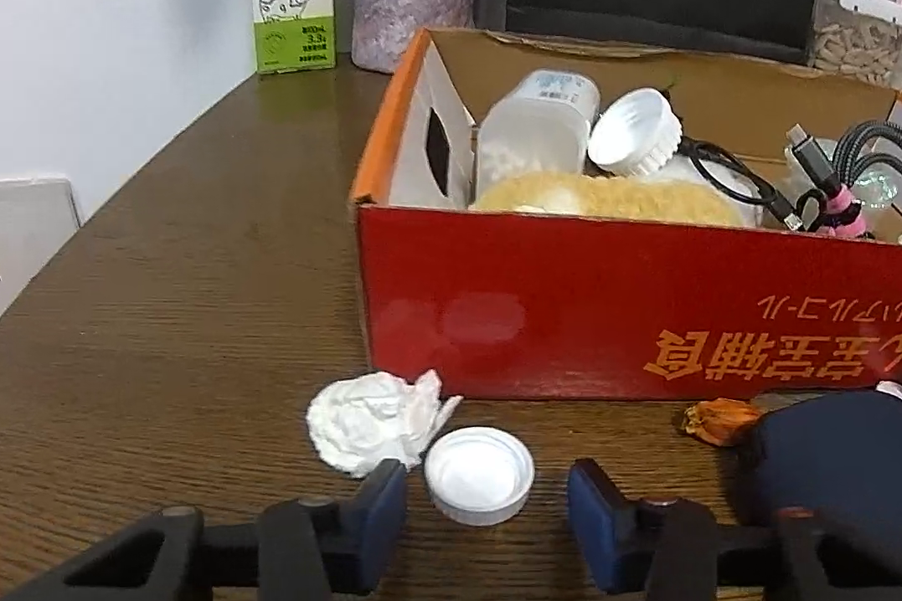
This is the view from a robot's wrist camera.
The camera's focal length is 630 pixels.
Measured against the crumpled tissue near [374, 425], the red cardboard box near [579, 312] falls to the right in the image.
In this shot, the vertical image direction of the red cardboard box near [579, 312] with respect to the dark blue case near [873, 496] is up.
Moving the dried orange flower near [718, 421] over to the dark blue case near [873, 496] requires a horizontal shift in the frame to the right.
For the white bottle cap near [479, 481] to get to the dried orange flower near [718, 421], it must be dragged across the image to the right.
